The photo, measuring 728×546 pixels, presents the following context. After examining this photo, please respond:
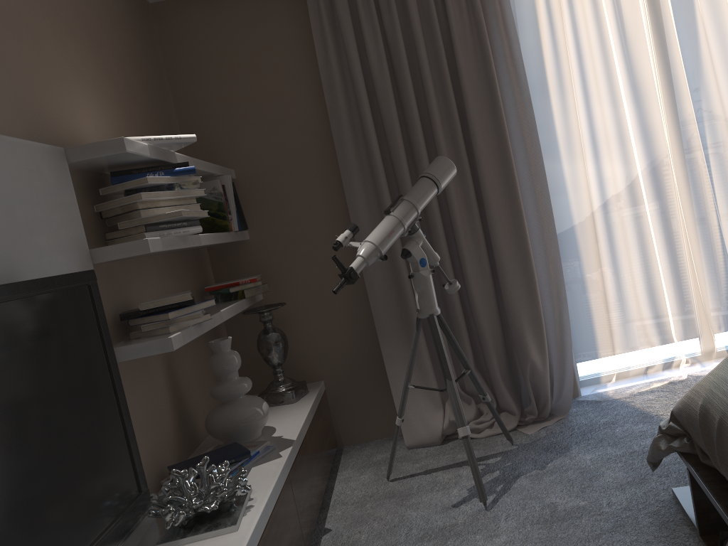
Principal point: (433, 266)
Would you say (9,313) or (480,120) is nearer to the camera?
(9,313)

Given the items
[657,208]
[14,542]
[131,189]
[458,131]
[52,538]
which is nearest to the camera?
[14,542]

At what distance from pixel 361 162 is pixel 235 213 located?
2.25 ft

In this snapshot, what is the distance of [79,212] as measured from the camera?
197cm

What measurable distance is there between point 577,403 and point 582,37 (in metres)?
1.94

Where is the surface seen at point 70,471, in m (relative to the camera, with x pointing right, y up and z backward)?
(-0.83, -0.47, -1.42)

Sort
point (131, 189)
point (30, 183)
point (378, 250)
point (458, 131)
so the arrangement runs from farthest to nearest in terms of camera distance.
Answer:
point (458, 131), point (378, 250), point (131, 189), point (30, 183)

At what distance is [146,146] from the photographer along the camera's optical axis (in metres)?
2.15

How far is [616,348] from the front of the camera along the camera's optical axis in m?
3.48

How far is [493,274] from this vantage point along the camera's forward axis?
3.31 metres

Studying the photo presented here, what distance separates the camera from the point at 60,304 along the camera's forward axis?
152 centimetres

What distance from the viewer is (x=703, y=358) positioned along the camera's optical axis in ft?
11.2

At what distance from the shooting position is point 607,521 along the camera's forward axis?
85.4 inches

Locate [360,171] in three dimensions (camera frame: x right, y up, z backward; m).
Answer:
(-0.38, 0.49, -3.24)

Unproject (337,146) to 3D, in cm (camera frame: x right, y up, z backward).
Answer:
(-49, 62, -324)

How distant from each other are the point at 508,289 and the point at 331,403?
3.80 ft

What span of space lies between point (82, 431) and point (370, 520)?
1.33 meters

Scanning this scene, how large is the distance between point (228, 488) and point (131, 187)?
3.44ft

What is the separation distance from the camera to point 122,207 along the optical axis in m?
2.15

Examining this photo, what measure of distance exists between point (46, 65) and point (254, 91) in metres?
1.30

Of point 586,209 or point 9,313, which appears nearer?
point 9,313

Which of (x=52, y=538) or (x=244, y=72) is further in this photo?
(x=244, y=72)

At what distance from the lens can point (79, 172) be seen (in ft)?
6.96
